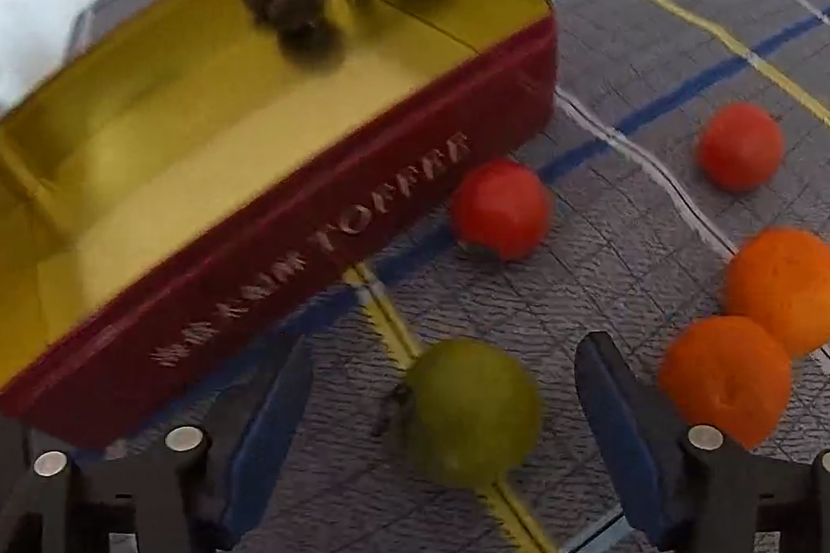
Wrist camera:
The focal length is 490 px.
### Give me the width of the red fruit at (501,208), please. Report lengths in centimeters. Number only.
2.9

